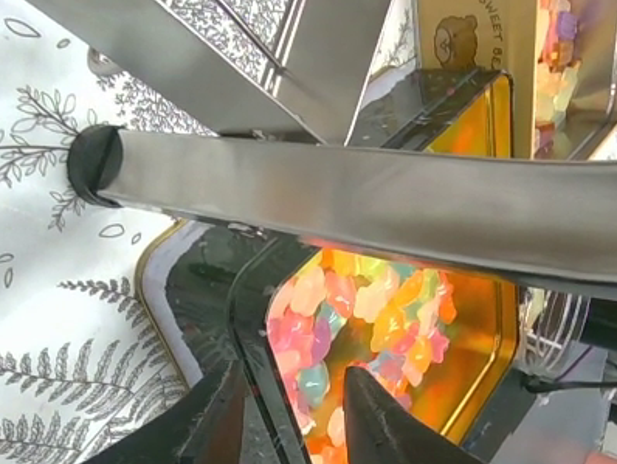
the gold tin located at [481, 345] lateral offset from jaws (centimetres; count left as positive): -10.8
the metal dish rack located at [465, 213] lateral displacement from the fingertips (centimetres; positive means left): -3.0
jaw tips to the gold tin located at [481, 345] forward along the gripper's pointing direction (centimetres): 12.7
